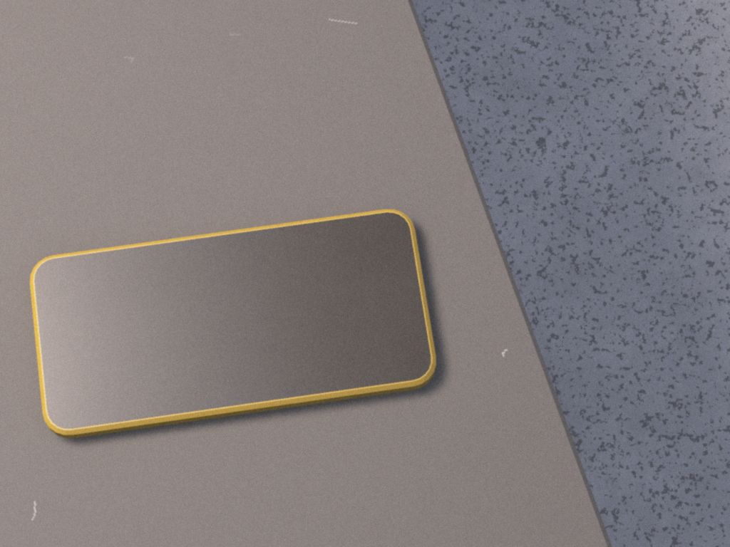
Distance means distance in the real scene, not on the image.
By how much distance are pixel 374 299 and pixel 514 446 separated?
0.079 m

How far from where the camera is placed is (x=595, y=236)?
1.461m

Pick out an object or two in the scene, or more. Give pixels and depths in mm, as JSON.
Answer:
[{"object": "phone", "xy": [231, 323], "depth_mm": 798}]

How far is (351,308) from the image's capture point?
2.623 feet

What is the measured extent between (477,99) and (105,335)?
29.10 inches

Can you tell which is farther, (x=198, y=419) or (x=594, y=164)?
(x=594, y=164)

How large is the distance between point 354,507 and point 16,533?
0.421 ft

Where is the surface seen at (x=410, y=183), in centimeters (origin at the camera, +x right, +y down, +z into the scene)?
(1.8, -3.6, 82.5)

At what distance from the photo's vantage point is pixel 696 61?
1.505 m

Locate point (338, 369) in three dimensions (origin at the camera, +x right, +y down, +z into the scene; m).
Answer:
(-0.010, 0.037, 0.791)

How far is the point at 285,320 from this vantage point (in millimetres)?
798

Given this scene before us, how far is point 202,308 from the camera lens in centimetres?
80.0

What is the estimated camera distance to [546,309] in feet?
4.735

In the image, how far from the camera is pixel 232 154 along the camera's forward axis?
2.723ft

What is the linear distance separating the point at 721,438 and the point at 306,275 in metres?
0.674

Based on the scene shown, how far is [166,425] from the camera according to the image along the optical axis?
79.3 cm

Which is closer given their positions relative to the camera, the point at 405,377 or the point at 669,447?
the point at 405,377
